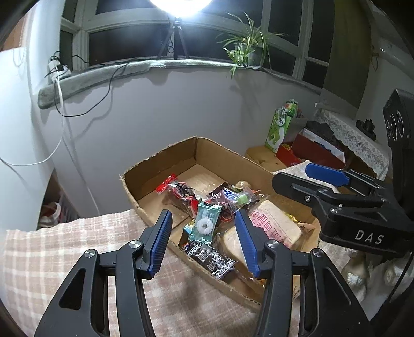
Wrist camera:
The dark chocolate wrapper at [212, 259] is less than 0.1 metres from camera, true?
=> no
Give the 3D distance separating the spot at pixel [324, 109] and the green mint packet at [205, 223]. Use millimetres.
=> ~1279 millimetres
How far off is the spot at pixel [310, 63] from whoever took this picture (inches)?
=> ~52.8 inches
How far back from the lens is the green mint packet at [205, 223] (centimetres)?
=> ~16.9 centimetres
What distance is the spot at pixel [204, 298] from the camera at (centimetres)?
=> ~14.8 centimetres
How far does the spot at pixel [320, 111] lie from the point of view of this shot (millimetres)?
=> ~916 millimetres
